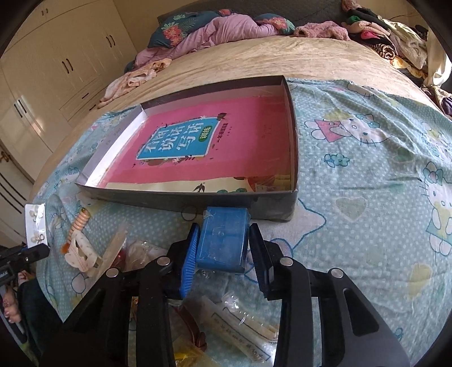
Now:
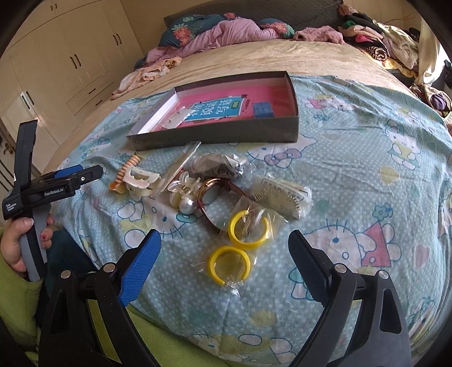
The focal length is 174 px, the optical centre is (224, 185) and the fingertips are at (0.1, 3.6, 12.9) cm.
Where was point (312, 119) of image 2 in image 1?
[322, 166]
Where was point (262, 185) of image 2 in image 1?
[211, 321]
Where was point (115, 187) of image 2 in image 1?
[66, 252]
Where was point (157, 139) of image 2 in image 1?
[102, 194]
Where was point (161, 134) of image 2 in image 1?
[104, 192]
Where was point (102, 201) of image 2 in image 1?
[61, 261]
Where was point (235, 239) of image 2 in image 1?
out of view
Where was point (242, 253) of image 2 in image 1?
out of view
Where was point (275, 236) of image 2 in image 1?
out of view
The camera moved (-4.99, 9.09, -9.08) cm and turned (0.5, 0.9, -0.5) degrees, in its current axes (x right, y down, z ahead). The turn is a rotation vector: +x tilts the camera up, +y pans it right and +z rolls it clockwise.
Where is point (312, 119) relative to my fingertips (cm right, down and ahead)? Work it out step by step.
Match in image 1: (322, 166)
Lens distortion: too large to triangulate
Depth ~ 24.3 cm
Right of the camera ~ 14.4 cm
Down from the camera ~ -10.7 cm
Offset = (right, down, depth) - fingertips = (14.4, -10.7, 24.3) - (0.1, 3.6, 12.9) = (14.3, -14.3, 11.4) cm
If I closed now, would that point be between the fingertips? no
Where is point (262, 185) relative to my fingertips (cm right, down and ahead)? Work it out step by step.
Match in image 1: (211, 321)
Lens distortion: too large to triangulate
Depth ~ 17.9 cm
Right of the camera = (x - centre x) * depth / focal length = (262 - 224) * 17.9 / 174 = 3.9 cm
Down from the camera = (y - centre y) * depth / focal length = (185 - 185) * 17.9 / 174 = 0.0 cm
Offset = (right, down, depth) - fingertips = (3.9, 0.0, 17.9) - (0.1, 3.6, 12.9) = (3.8, -3.6, 5.0) cm
If I closed now, would that point be between the fingertips? no
